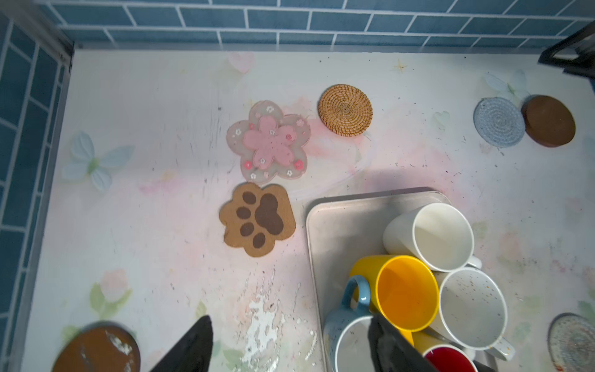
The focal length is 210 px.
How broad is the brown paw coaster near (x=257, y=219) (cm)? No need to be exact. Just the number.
11

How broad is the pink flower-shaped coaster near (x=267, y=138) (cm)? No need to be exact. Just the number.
15

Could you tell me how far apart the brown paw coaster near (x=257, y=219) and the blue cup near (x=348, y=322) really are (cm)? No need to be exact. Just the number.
20

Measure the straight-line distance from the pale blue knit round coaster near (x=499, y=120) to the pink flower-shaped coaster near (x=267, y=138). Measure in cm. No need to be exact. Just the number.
49

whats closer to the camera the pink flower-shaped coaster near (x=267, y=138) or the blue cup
blue cup

